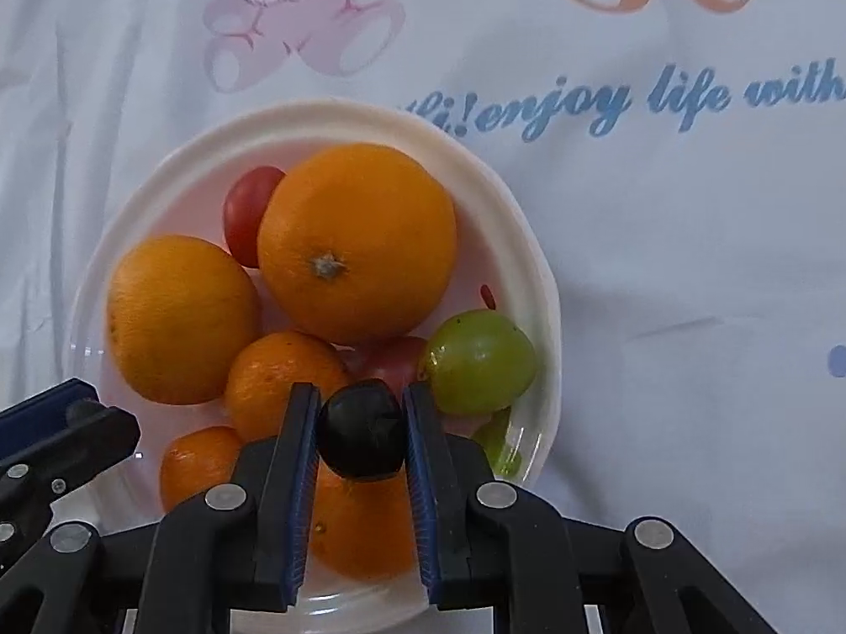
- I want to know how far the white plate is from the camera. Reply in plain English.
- In camera coordinates, the white plate has a depth of 15.5 cm.
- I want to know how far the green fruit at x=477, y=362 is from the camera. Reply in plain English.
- In camera coordinates, the green fruit at x=477, y=362 has a depth of 13.0 cm.
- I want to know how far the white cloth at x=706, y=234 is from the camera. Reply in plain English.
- In camera coordinates, the white cloth at x=706, y=234 has a depth of 13.8 cm.
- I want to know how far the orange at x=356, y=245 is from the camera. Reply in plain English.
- In camera coordinates, the orange at x=356, y=245 has a depth of 13.9 cm.
